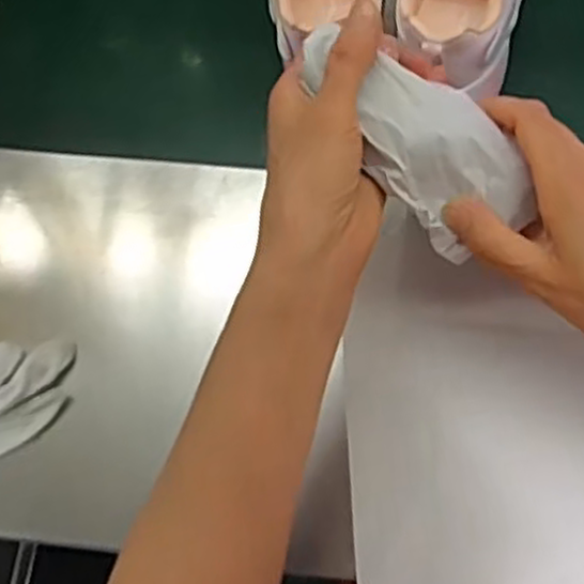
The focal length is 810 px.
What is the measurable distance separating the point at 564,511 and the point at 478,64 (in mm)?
265

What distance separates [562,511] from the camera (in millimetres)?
393

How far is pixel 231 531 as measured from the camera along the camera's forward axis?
1.172ft

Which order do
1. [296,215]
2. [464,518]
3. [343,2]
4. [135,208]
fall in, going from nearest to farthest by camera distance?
[296,215], [464,518], [343,2], [135,208]

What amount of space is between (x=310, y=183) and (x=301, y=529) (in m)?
0.23

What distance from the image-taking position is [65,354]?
1.734ft

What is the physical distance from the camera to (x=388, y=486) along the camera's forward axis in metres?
0.41

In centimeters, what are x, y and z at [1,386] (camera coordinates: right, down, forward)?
(-16.6, 5.2, 51.4)

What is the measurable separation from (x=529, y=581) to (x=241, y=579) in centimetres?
13.6

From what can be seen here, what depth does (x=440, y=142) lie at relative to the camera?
34.8 centimetres

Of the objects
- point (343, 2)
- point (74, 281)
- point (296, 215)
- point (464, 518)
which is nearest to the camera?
point (296, 215)

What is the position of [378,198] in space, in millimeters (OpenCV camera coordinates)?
(39, -43, 365)

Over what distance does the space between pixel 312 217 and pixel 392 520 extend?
6.37 inches

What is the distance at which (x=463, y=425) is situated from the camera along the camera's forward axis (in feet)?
1.34

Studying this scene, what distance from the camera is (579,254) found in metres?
0.33

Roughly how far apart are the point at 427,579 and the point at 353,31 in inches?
10.12

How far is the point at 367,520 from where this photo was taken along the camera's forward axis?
409mm

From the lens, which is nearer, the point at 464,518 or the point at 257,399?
the point at 257,399

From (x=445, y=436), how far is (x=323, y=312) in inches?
4.19

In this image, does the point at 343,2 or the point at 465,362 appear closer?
the point at 465,362

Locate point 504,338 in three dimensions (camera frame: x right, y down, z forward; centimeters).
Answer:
(11.2, 2.5, 42.0)

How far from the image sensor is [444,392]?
1.363 feet
